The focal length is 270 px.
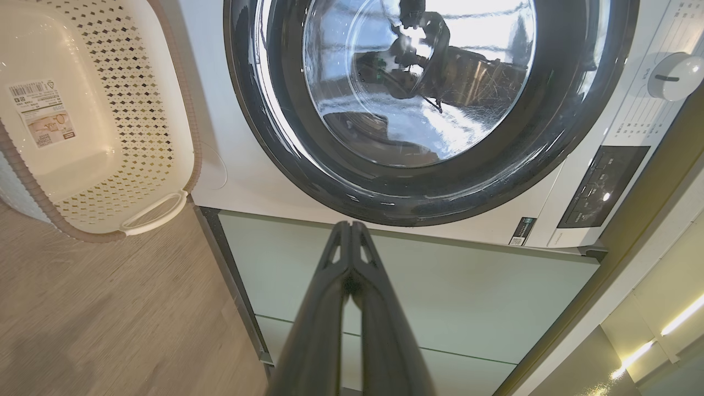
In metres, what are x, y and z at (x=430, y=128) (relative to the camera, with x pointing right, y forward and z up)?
(0.118, 0.401, 0.094)

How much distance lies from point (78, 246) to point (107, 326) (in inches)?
6.25

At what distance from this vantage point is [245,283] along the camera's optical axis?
2.389ft

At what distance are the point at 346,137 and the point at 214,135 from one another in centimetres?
24.0

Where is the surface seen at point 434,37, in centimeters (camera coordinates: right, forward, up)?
(11.0, 35.0, 20.4)

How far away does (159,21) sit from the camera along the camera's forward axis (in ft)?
1.11

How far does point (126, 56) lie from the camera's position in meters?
0.37

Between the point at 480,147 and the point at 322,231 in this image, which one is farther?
the point at 322,231

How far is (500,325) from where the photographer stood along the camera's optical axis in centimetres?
60.0

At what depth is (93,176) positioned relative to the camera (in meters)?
0.39

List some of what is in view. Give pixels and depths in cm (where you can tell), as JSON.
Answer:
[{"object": "white knob", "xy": [673, 77]}, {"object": "shut door", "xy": [567, 109], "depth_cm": 31.2}, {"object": "basket", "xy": [159, 109], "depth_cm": 40.4}, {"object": "dark control panel", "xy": [602, 187], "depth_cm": 39.6}]

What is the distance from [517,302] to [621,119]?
38.7 cm

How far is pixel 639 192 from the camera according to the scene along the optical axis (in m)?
0.39

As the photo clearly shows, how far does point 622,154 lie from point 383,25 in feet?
1.25

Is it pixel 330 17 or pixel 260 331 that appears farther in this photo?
pixel 260 331

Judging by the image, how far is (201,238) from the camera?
2.192 ft

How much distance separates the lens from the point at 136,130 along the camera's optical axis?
1.368ft

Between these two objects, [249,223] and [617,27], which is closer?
[617,27]
